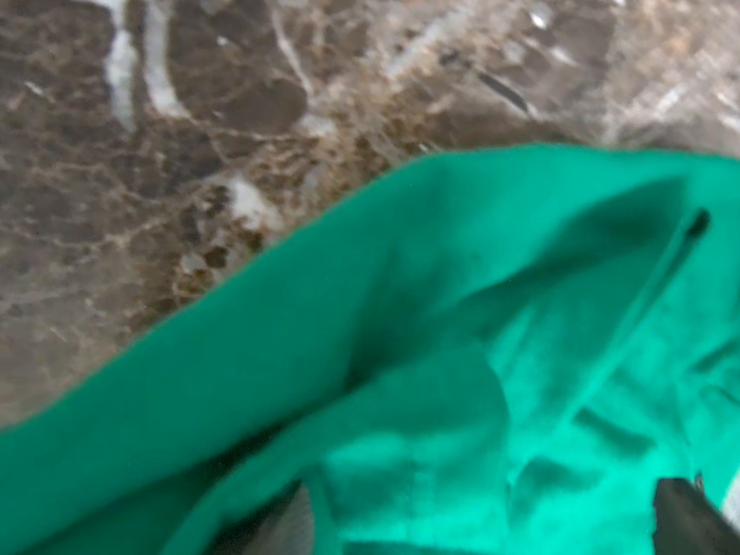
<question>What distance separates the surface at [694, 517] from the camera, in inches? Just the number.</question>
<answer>2.5</answer>
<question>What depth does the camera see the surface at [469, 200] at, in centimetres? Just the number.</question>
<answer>11.1</answer>
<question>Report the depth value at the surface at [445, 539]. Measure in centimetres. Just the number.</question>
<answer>12.5</answer>
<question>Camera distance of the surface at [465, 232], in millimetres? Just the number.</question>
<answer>115</answer>
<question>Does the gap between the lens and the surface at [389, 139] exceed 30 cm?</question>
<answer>no</answer>
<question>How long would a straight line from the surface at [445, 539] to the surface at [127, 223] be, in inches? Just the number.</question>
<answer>4.2</answer>
